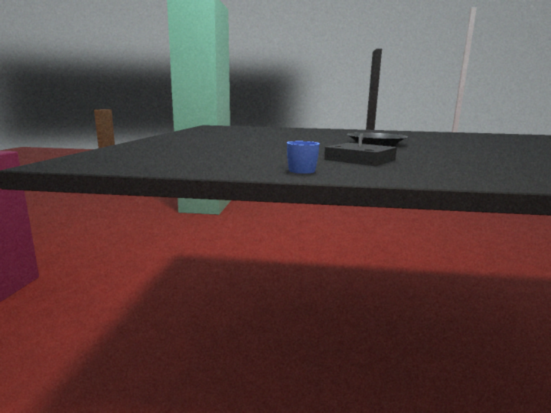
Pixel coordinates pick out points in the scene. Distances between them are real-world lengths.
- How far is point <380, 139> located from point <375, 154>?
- 299 mm.
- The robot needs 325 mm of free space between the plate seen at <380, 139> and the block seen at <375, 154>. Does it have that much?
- No.
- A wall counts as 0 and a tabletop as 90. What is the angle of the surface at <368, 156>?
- 0°.
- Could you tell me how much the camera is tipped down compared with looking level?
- 16°.
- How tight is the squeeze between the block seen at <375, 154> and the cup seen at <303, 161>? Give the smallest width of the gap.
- 104 mm.
